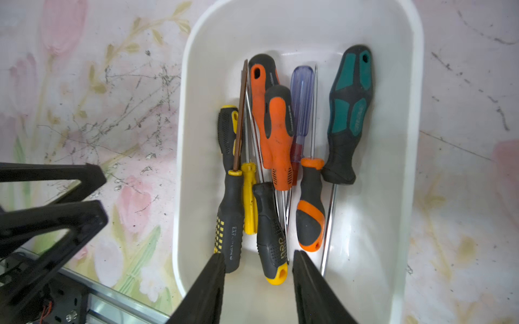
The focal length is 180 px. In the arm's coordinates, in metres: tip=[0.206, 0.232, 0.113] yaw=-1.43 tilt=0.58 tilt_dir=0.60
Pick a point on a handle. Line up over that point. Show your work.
Handle: at (271, 236)
Spot straight below the gripper: (284, 215)
Error right in the image ≈ -0.008 m
Error up in the image ≈ -0.012 m
Image right, in the arm's axes = (cos(yaw), sin(yaw)) = (cos(-1.43), sin(-1.43)) = (0.140, -0.990)
Image up, in the arm's axes = (-sin(yaw), cos(yaw)) = (0.990, 0.140)
Move = error right · image right + error up · image up = -0.008 · (0.140, -0.990) + (-0.012) · (0.990, 0.140) = (-0.013, 0.006) m
Goal = tip + move = (0.206, 0.232) + (-0.013, 0.006) = (0.193, 0.238) m
Distance to move = √((-0.013)² + 0.006²) = 0.014 m
Lined up to begin with (within 0.02 m)? 0.014 < 0.02, so yes
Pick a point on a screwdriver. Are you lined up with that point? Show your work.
Screwdriver: at (352, 88)
Spot straight below the gripper: (284, 215)
Error right in the image ≈ 0.059 m
Error up in the image ≈ 0.105 m
Image right, in the arm's axes = (cos(yaw), sin(yaw)) = (cos(-1.43), sin(-1.43)) = (0.140, -0.990)
Image up, in the arm's axes = (-sin(yaw), cos(yaw)) = (0.990, 0.140)
Move = error right · image right + error up · image up = 0.059 · (0.140, -0.990) + 0.105 · (0.990, 0.140) = (0.112, -0.044) m
Goal = tip + move = (0.206, 0.232) + (0.112, -0.044) = (0.318, 0.188) m
Distance to move = √(0.112² + (-0.044)²) = 0.120 m
Lined up (within 0.02 m)? 0.120 ≥ 0.02, so no
